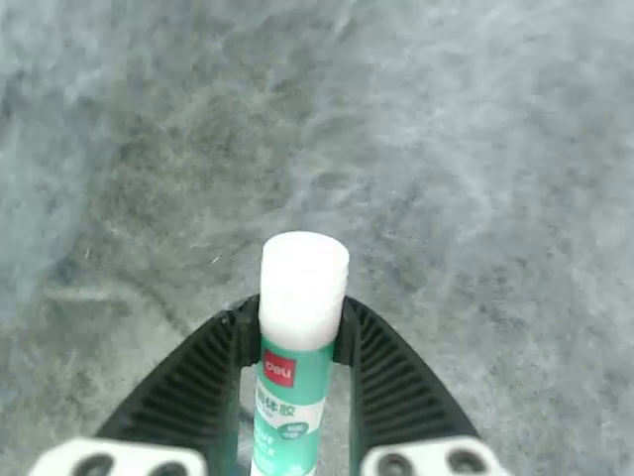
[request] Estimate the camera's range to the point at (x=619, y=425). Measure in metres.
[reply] 0.201 metres or so.
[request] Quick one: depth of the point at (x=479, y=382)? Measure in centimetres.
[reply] It's 19.4 centimetres away.
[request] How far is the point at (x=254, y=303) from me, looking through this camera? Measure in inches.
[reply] Somewhere near 5.0 inches.
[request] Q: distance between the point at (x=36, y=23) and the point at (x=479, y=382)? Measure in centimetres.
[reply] Somewhere around 22.7 centimetres.
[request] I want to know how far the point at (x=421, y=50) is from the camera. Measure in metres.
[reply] It's 0.179 metres away.
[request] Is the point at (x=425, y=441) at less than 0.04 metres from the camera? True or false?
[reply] false
